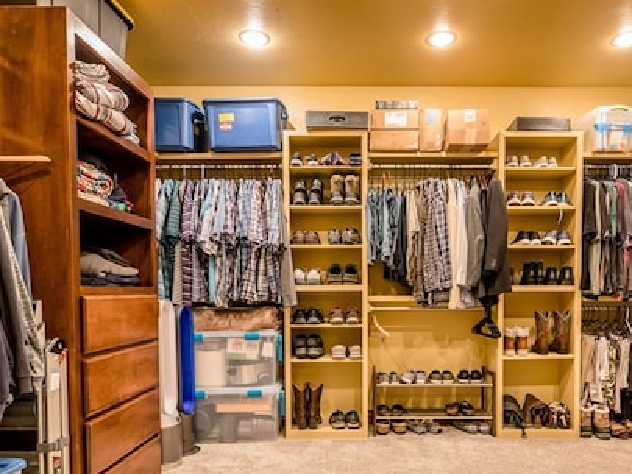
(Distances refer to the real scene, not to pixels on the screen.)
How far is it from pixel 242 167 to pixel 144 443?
1790 mm

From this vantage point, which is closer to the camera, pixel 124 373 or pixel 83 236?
pixel 124 373

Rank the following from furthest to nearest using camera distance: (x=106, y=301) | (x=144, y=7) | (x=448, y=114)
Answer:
1. (x=448, y=114)
2. (x=144, y=7)
3. (x=106, y=301)

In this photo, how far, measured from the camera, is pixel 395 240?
2668mm

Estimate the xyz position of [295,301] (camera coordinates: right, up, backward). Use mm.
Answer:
(-116, -416, -2687)

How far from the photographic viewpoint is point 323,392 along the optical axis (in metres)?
3.04

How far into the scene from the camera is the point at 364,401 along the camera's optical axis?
2693mm

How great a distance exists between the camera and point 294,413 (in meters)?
2.76

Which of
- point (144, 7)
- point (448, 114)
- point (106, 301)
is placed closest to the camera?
point (106, 301)

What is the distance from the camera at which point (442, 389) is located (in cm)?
293

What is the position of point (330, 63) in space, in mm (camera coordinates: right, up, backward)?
(105, 1131, -2718)

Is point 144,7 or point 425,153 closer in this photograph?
point 144,7

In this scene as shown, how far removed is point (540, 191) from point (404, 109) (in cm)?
121

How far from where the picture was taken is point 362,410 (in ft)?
8.80

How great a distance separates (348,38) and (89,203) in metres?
1.61

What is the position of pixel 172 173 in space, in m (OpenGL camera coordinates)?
(-1.01, 0.45, -3.11)

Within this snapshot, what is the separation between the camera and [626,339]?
8.36 feet

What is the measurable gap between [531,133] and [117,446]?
9.17 ft

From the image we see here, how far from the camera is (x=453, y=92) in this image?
3021 millimetres

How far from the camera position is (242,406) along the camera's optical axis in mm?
2672

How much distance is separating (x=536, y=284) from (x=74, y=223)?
2579 mm

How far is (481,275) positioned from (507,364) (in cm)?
94

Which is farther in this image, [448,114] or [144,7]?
[448,114]
